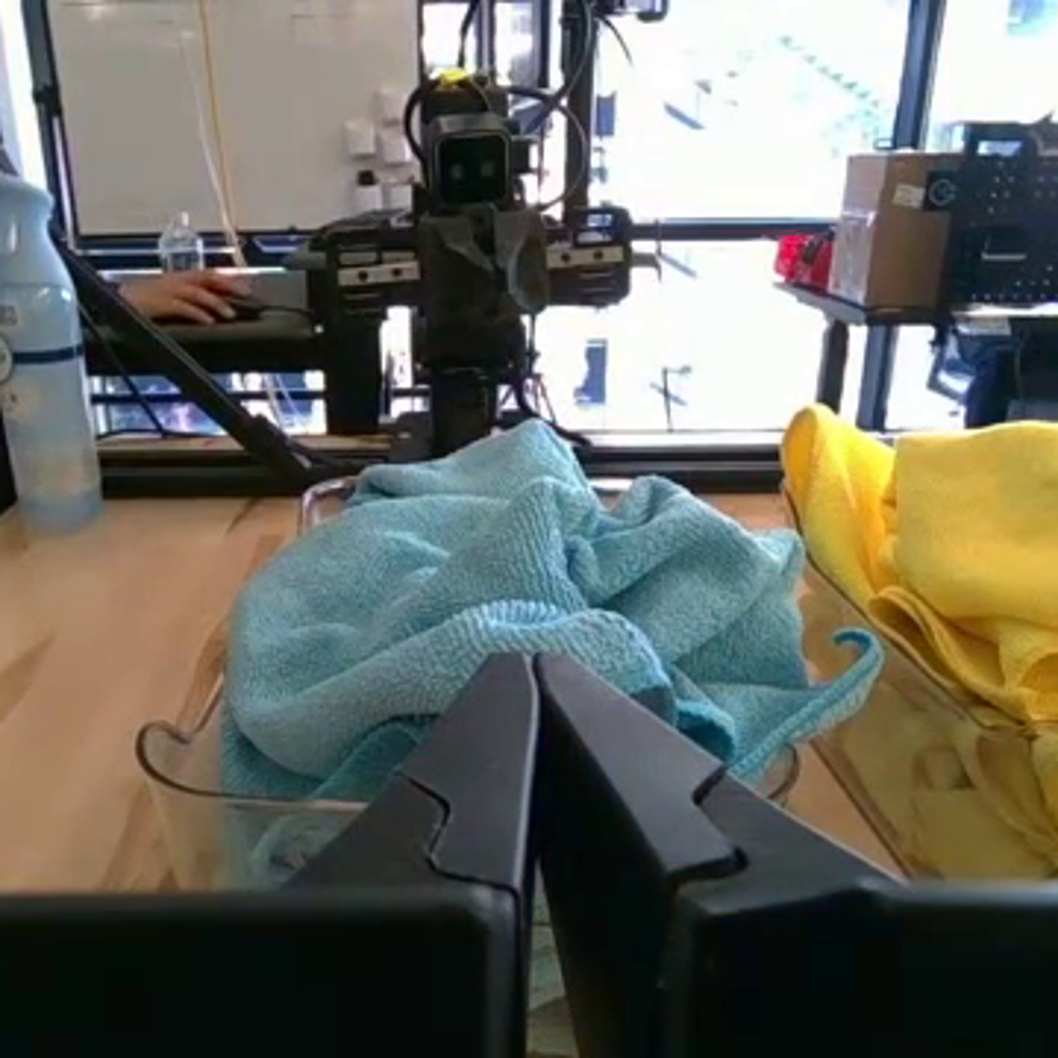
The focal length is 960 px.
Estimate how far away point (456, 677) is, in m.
0.203
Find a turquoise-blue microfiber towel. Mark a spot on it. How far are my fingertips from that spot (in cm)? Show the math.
Where the fingertips would meet: at (538, 695), depth ≈ 10.9 cm
Turquoise-blue microfiber towel: at (474, 562), depth ≈ 25.7 cm
Ahead = object depth - fingertip depth = 25.7 - 10.9 = 14.8 cm
Right of the fingertips ≈ -0.3 cm
Down from the fingertips ≈ -1.0 cm
Straight-line distance = sqrt(ahead^2 + right^2 + down^2) = sqrt(14.8^2 + (-0.3)^2 + (-1.0)^2) = 14.8 cm
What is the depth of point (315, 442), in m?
0.905
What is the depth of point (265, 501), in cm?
76.6
